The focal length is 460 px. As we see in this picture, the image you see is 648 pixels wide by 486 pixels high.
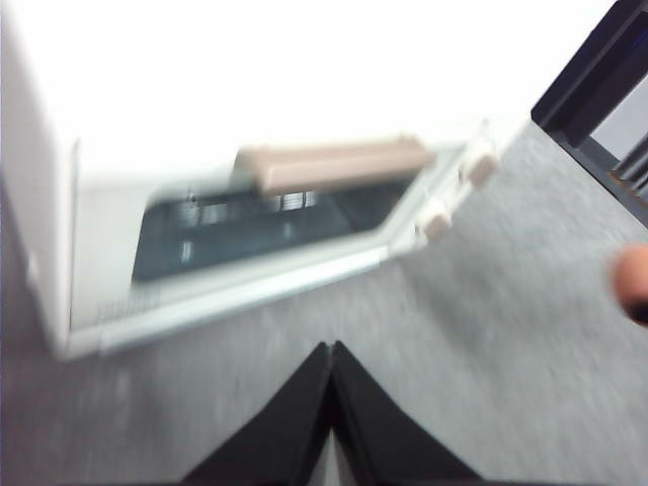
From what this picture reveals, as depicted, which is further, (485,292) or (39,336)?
(485,292)

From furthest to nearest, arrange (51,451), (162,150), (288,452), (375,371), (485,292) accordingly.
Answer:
1. (485,292)
2. (375,371)
3. (51,451)
4. (162,150)
5. (288,452)

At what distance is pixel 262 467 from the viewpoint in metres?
0.070

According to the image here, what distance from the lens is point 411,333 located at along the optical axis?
423mm

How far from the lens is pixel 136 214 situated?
0.204 m

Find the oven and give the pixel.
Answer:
[254, 217]

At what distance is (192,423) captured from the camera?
0.967 ft

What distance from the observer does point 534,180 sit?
2.423 feet

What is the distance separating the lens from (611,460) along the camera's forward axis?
452 mm

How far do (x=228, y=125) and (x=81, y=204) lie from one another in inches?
2.55

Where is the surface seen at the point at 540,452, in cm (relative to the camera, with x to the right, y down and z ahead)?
(18.8, 18.8, 41.6)

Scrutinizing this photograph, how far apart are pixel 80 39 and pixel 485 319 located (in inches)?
17.43

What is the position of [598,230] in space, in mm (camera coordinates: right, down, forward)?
(430, -21, 745)

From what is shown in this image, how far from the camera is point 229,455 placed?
2.92 inches

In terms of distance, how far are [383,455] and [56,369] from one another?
275 millimetres

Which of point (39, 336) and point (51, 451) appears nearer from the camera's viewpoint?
point (51, 451)

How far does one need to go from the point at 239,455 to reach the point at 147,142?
0.428 ft

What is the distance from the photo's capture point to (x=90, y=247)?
206mm
